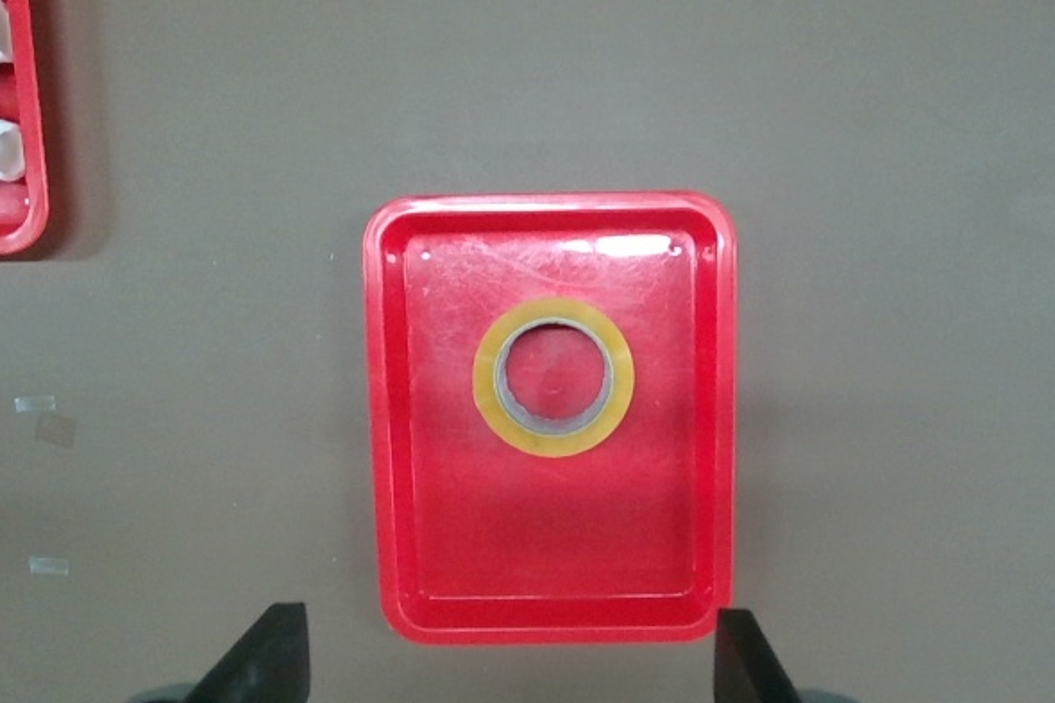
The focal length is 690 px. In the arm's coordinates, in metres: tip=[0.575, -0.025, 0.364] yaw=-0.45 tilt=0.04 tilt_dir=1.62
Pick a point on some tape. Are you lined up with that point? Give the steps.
Tape: pixel (546, 437)
Spot straight below the gripper: (554, 411)
Offset right in the picture ≈ -0.005 m
Offset up in the picture ≈ -0.011 m
Picture right, in the arm's axes = (cos(yaw), sin(yaw)) = (cos(-0.45), sin(-0.45)) = (0.900, -0.435)
Picture up, in the arm's axes = (-sin(yaw), cos(yaw)) = (0.435, 0.900)
Move = offset right × picture right + offset up × picture up = -0.005 × (0.900, -0.435) + (-0.011) × (0.435, 0.900) = (-0.009, -0.008) m
Goal = tip + move = (0.575, -0.025) + (-0.009, -0.008) = (0.566, -0.033) m
Length of the move = √((-0.009)² + (-0.008)²) = 0.012 m
Lined up (within 0.02 m)? 0.012 < 0.02, so yes
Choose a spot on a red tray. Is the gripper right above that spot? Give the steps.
Red tray: pixel (553, 330)
Spot straight below the gripper: (554, 411)
Offset right in the picture ≈ 0.001 m
Offset up in the picture ≈ 0.063 m
Picture right, in the arm's axes = (cos(yaw), sin(yaw)) = (cos(-0.45), sin(-0.45)) = (0.900, -0.435)
Picture up, in the arm's axes = (-sin(yaw), cos(yaw)) = (0.435, 0.900)
Move = offset right × picture right + offset up × picture up = 0.001 × (0.900, -0.435) + 0.063 × (0.435, 0.900) = (0.028, 0.056) m
Goal = tip + move = (0.575, -0.025) + (0.028, 0.056) = (0.603, 0.031) m
Length of the move = √(0.028² + 0.056²) = 0.063 m
Lined up (within 0.02 m)? 0.063 ≥ 0.02, so no
